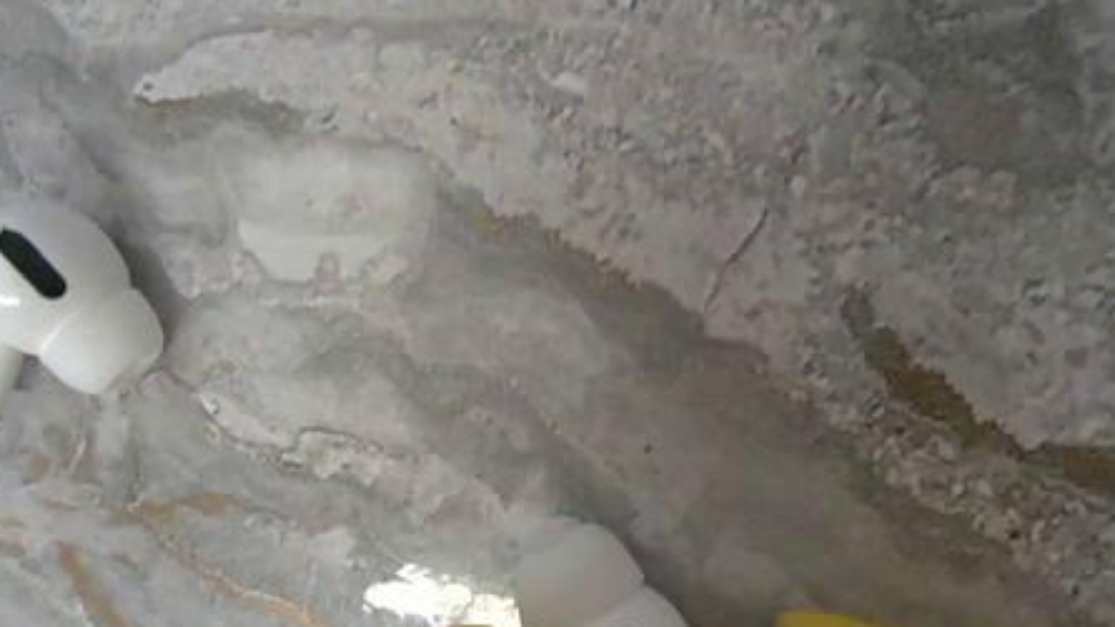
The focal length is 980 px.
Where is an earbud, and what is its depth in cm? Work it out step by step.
Location: (41, 279)
Opposite edges: (11, 204), (55, 374)
Apparent span = sqrt((55 - 11)^2 + (374 - 204)^2) = 176 px
Real span: about 1.9 cm
Depth = focal length * real span / apparent span = 980 * 1.9 / 176 = 10.6 cm
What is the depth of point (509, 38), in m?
0.094
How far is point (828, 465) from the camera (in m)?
0.091
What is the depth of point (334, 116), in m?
0.101
